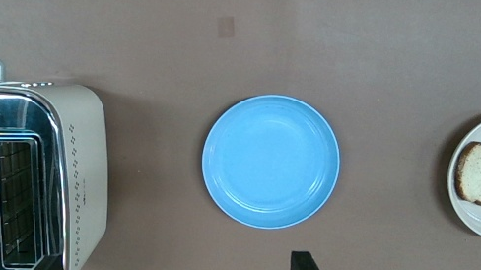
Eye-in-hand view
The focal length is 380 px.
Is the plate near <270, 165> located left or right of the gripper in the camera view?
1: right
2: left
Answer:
1
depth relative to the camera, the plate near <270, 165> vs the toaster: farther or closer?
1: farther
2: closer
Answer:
1
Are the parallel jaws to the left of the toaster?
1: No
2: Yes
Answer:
1
